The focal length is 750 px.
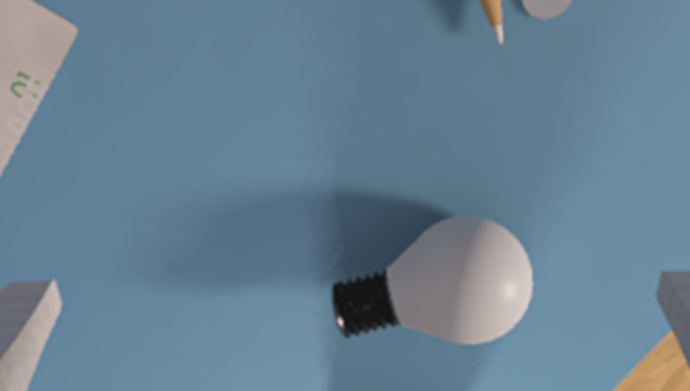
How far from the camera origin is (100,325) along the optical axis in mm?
376

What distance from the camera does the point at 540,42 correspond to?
29.6 centimetres

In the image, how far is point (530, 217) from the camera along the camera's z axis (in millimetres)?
342

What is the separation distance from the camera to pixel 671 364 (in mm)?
1453
